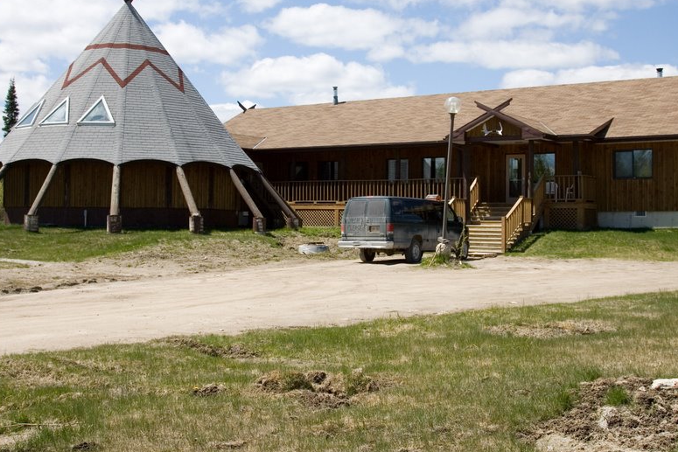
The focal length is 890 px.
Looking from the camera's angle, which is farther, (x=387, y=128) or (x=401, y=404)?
(x=387, y=128)

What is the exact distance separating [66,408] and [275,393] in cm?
194

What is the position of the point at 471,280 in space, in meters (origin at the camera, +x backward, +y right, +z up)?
(-22.08, 3.29, -1.34)

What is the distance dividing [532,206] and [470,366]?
2436 centimetres

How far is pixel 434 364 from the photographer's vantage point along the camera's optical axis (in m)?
10.3

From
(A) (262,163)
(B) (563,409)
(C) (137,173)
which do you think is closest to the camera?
(B) (563,409)

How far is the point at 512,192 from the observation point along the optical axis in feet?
122

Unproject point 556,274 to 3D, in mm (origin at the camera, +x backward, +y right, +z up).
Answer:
(-23727, 5807, -1307)

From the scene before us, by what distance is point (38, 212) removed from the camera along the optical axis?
37.2m

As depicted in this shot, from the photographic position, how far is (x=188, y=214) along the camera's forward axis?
1467 inches

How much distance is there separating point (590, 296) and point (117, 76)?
27.1m

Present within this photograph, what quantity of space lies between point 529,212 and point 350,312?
62.3ft

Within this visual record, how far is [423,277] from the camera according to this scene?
75.3 ft

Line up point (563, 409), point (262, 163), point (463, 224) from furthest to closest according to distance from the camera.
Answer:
point (262, 163) → point (463, 224) → point (563, 409)

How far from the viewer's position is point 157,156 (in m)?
35.7

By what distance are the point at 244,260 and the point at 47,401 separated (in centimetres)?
2102

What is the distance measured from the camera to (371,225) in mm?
27565

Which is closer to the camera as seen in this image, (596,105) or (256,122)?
(596,105)

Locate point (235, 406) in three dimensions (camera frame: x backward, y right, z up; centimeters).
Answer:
(-832, -95, -166)

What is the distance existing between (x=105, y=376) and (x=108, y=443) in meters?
2.52

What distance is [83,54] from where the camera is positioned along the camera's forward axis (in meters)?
40.6

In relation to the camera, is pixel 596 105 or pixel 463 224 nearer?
pixel 463 224

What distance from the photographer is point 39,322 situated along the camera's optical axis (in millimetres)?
14558
